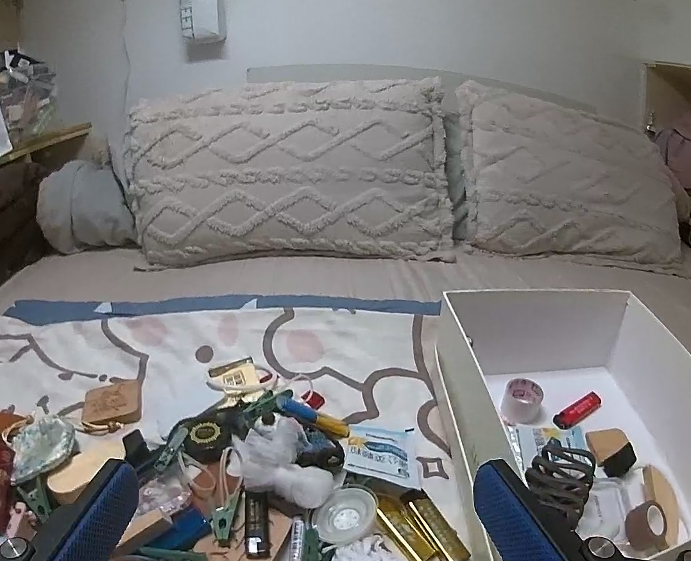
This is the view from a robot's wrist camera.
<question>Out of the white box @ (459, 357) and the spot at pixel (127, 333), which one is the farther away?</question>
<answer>The spot at pixel (127, 333)</answer>
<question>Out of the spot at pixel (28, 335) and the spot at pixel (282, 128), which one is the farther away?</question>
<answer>The spot at pixel (282, 128)</answer>
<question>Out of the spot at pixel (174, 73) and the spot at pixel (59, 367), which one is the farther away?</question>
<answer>The spot at pixel (174, 73)</answer>
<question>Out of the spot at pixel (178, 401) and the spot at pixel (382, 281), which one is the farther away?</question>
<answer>The spot at pixel (382, 281)</answer>
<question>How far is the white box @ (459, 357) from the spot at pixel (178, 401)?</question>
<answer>Roughly 29.4 cm</answer>
